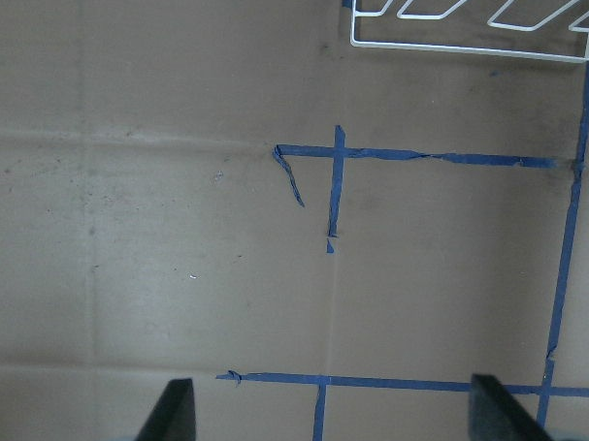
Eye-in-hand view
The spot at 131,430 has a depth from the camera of 19.3 inches.
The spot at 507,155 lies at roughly 17.4 inches from the camera.
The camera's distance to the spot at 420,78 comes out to 17.0 inches.
